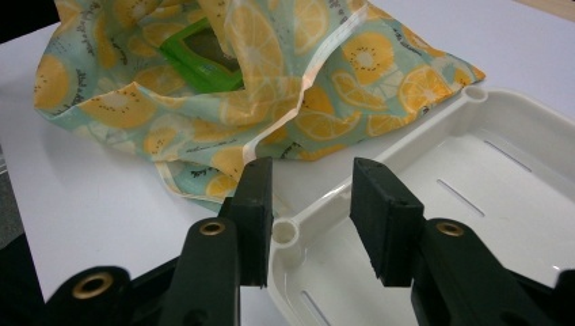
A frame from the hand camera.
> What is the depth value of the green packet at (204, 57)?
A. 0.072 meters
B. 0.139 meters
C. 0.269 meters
C.
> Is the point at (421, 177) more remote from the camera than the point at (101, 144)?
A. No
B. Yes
A.
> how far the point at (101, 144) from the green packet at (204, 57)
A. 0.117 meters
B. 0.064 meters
A.
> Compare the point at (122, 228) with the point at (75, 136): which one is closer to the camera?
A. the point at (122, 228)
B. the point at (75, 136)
A.
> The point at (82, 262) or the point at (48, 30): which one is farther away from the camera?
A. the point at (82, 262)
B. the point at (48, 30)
B.
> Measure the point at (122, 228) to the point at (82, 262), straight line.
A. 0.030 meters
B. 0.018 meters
A.
